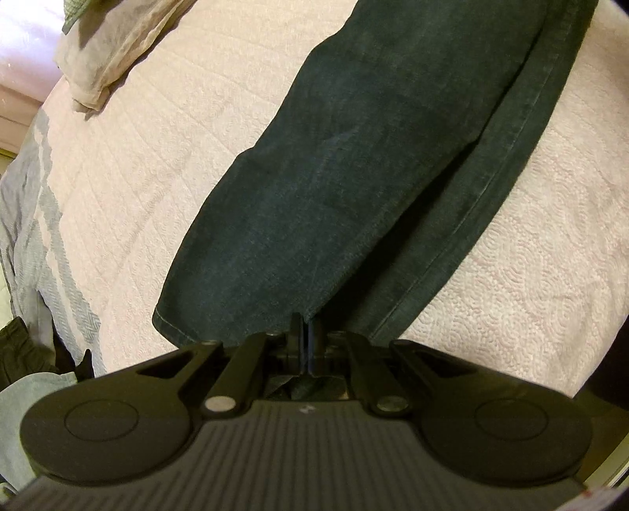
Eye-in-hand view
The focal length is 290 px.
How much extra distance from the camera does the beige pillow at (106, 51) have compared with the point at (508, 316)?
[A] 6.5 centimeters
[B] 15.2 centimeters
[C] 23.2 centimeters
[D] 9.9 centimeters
C
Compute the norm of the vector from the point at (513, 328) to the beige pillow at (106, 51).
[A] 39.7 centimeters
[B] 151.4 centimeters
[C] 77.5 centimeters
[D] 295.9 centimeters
C
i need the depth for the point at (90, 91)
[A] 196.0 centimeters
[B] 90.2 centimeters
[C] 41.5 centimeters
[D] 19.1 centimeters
C
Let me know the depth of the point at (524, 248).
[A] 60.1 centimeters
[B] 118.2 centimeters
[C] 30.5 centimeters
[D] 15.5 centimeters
D
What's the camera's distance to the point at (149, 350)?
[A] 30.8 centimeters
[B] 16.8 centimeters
A
